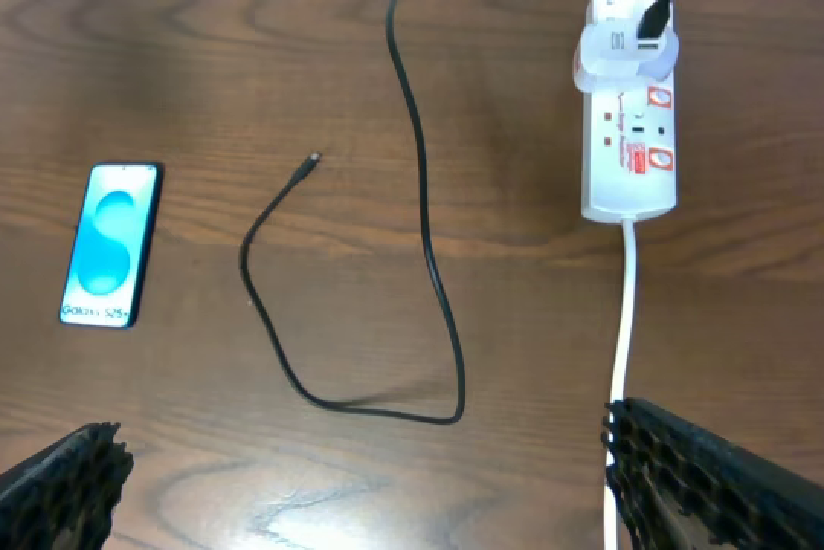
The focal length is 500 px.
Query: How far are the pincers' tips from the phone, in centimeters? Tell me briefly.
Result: It measures 43 centimeters.
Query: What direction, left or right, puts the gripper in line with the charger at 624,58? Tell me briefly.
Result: Right, no doubt.
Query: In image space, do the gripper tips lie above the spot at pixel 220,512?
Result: Yes.
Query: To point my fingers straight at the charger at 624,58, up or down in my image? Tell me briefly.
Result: Nudge it up.
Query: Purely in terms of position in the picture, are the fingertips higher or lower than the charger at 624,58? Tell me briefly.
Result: The fingertips are lower in the picture.
